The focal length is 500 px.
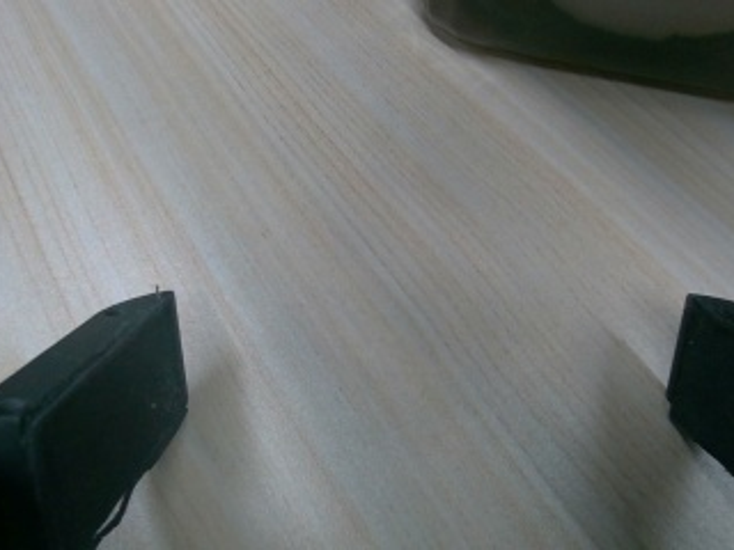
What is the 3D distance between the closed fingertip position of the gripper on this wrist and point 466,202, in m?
0.026

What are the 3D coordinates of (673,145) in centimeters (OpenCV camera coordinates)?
(7.7, -3.3, 12.2)

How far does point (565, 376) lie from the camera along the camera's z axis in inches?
3.82

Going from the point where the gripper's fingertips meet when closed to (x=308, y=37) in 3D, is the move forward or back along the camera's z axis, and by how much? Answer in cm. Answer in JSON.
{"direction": "forward", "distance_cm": 3.1}

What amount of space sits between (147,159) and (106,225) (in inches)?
0.79

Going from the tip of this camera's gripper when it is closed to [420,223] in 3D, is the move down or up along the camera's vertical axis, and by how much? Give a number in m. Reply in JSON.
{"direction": "up", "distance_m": 0.018}

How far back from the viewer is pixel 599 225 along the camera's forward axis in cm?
11.2

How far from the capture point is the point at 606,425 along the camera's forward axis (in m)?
0.093

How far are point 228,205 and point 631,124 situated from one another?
0.103 m

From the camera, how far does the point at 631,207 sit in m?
0.114

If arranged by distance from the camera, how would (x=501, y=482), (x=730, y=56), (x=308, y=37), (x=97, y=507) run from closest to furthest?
(x=97, y=507), (x=501, y=482), (x=730, y=56), (x=308, y=37)

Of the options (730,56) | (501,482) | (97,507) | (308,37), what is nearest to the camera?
(97,507)

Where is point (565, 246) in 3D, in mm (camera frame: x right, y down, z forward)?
(44, -6, 110)

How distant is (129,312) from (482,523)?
0.222ft

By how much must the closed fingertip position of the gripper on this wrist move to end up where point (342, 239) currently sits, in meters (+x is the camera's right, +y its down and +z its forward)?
(-0.017, -0.014, 0.000)

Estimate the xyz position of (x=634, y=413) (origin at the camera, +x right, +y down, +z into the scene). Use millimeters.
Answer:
(51, 26, 93)

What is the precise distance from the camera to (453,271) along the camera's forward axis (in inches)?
4.25

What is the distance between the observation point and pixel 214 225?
115 millimetres

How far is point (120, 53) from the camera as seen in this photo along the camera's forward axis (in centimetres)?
14.2

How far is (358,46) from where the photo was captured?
0.141 meters

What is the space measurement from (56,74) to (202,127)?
0.048m

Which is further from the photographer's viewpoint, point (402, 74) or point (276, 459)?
point (402, 74)

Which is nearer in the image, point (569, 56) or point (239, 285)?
point (239, 285)

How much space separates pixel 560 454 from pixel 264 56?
12.5 cm

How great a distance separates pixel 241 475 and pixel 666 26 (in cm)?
13.6

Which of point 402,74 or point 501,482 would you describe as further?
point 402,74

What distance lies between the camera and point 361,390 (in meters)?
0.097
